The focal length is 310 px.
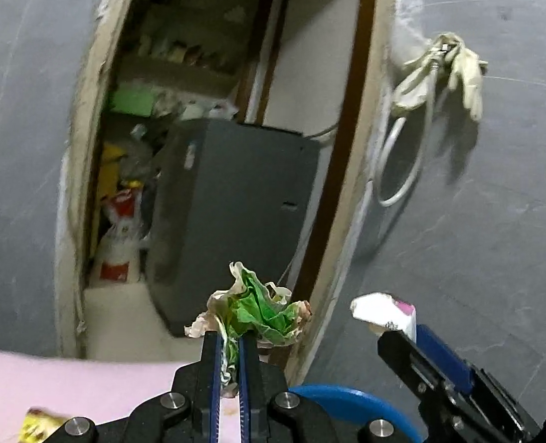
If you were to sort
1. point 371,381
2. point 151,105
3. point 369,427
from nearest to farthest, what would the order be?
1. point 369,427
2. point 371,381
3. point 151,105

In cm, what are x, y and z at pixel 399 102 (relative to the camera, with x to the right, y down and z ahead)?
(32.1, -30.1, 68.4)

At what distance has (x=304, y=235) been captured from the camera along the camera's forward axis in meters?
1.275

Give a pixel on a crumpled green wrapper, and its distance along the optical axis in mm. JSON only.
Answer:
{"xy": [254, 311], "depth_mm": 115}

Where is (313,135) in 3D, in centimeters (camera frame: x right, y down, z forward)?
(18.7, -38.3, 133.1)

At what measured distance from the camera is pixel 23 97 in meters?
0.407

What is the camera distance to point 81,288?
0.626m

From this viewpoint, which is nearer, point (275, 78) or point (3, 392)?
point (3, 392)

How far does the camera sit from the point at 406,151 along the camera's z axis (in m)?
0.830

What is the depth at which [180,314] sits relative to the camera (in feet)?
3.629

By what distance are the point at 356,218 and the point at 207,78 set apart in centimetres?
143.3

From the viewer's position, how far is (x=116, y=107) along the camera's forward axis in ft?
4.646

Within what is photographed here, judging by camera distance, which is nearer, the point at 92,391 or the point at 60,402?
the point at 60,402

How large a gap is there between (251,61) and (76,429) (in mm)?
2063

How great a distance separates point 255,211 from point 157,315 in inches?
25.34

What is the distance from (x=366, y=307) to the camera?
16.9 cm

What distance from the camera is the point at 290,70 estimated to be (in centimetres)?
156.7

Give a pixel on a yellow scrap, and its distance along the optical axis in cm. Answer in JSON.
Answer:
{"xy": [38, 427], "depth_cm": 14.5}

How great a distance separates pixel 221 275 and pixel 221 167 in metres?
0.406
